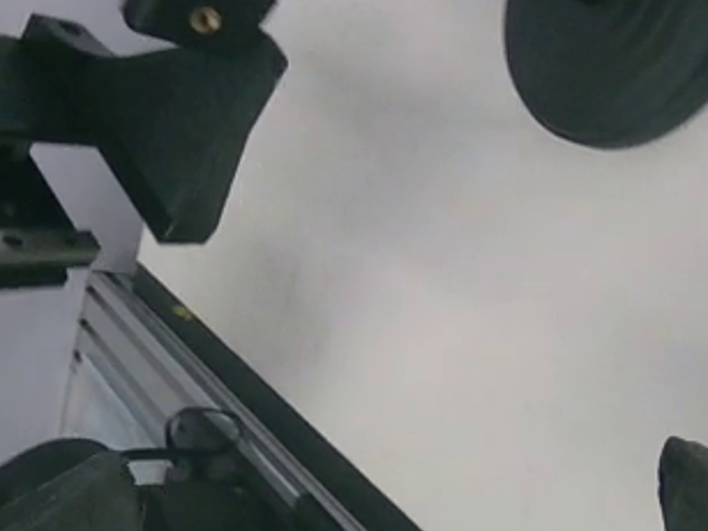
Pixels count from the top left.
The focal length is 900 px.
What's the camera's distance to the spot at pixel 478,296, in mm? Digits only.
393
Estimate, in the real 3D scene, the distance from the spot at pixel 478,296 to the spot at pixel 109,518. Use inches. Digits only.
10.9
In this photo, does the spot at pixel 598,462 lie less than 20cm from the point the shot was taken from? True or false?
false
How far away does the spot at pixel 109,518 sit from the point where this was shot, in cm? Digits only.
13.3
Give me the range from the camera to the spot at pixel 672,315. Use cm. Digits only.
31.4
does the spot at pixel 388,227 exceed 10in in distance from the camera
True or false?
true
